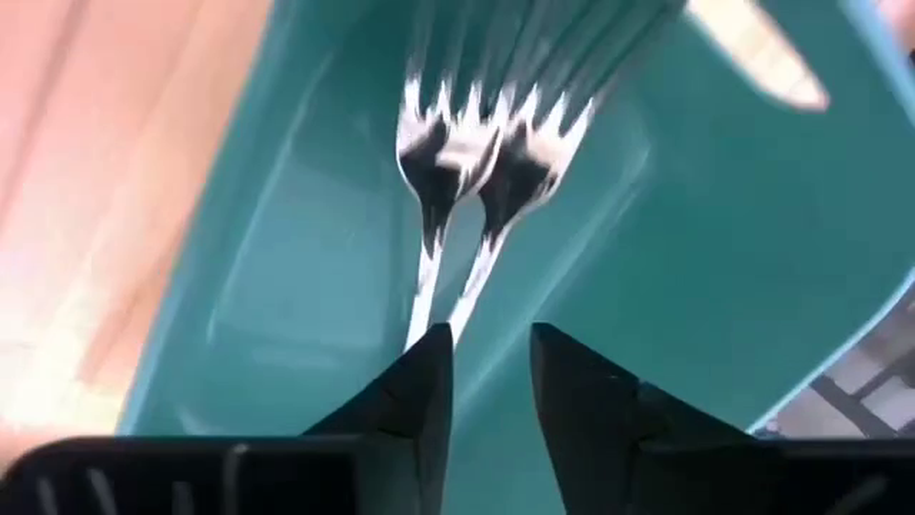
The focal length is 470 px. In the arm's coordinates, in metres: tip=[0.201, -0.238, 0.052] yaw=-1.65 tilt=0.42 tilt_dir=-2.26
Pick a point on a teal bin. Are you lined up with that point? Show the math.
Teal bin: at (273, 302)
Spot straight below the gripper: (434, 233)
Gap right in the image: about -0.053 m
Gap up in the image: about -0.019 m
Image right, in the arm's axes = (cos(yaw), sin(yaw)) = (cos(-1.65), sin(-1.65)) = (-0.079, -0.997)
Image up, in the arm's axes = (-sin(yaw), cos(yaw)) = (0.997, -0.079)
Move = gap right * image right + gap up * image up = -0.053 * (-0.079, -0.997) + (-0.019) * (0.997, -0.079) = (-0.015, 0.054) m
Target = tip + move = (0.201, -0.238) + (-0.015, 0.054) = (0.186, -0.184) m
Length of the move = sqrt((-0.015)^2 + 0.054^2) = 0.056 m
Lined up (within 0.02 m)? 0.056 >= 0.02, so no
